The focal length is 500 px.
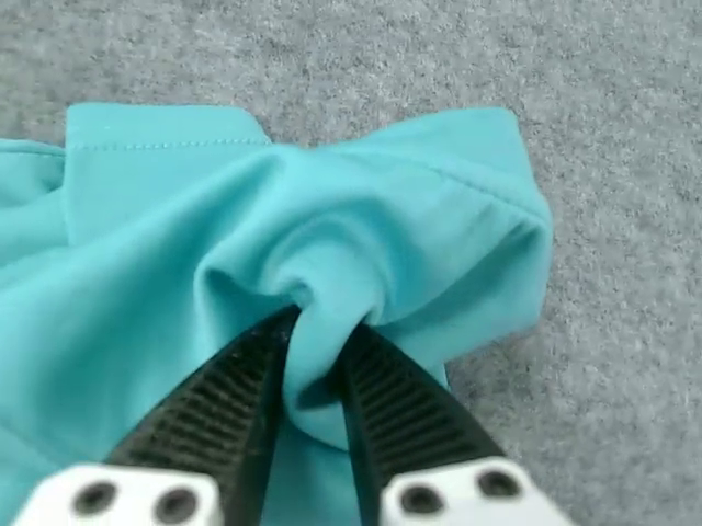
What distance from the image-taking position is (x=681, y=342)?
0.609 ft

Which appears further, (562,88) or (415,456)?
(562,88)

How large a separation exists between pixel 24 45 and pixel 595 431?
236 mm

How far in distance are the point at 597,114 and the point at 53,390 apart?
211mm

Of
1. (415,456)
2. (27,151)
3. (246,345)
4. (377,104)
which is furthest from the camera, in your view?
(377,104)

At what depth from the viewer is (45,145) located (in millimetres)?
151

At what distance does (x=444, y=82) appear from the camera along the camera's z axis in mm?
193

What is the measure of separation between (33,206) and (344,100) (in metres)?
0.11

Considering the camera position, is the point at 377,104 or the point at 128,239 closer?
the point at 128,239

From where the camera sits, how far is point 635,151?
20.1cm

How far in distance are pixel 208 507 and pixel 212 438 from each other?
17 mm

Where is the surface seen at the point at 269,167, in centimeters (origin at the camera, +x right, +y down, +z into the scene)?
(-1.9, -2.3, 12.7)

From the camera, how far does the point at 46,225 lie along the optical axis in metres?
0.14

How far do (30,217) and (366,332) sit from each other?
0.331 ft

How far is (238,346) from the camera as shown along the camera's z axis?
0.11 m

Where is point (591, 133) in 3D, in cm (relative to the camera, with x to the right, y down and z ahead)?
(9.8, -4.9, 19.9)

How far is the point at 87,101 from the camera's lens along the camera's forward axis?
168mm

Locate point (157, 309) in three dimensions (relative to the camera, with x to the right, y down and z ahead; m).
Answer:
(-0.050, 0.014, 0.134)

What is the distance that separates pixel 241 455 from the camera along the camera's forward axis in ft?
0.28

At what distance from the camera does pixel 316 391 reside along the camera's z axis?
122mm

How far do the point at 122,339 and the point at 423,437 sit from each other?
0.09m

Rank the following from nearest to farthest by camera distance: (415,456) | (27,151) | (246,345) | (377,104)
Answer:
(415,456), (246,345), (27,151), (377,104)

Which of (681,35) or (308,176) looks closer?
(308,176)
